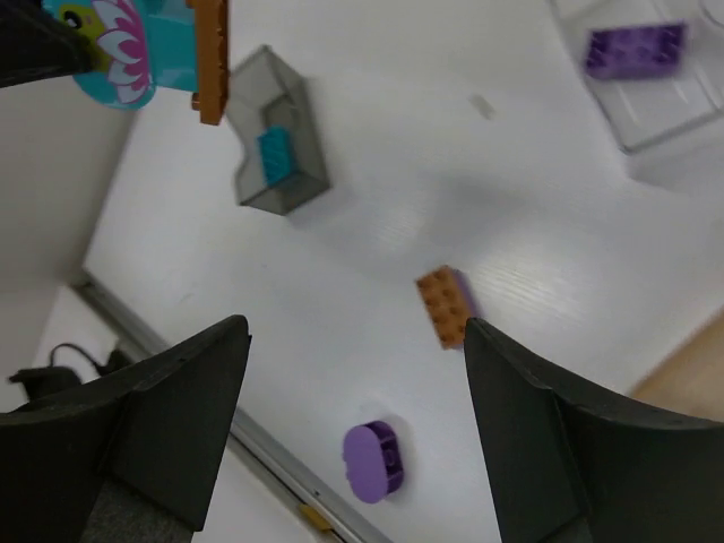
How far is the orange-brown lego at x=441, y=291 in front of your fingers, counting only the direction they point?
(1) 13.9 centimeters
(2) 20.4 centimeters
(1) 13.9 centimeters
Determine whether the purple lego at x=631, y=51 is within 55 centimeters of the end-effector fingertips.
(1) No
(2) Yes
(2) Yes
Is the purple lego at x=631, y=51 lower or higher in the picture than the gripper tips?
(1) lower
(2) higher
(2) higher
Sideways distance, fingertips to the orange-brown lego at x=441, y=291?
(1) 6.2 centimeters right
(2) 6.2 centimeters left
(1) 6.2 centimeters right
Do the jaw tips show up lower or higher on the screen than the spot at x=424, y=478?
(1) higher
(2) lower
(1) higher
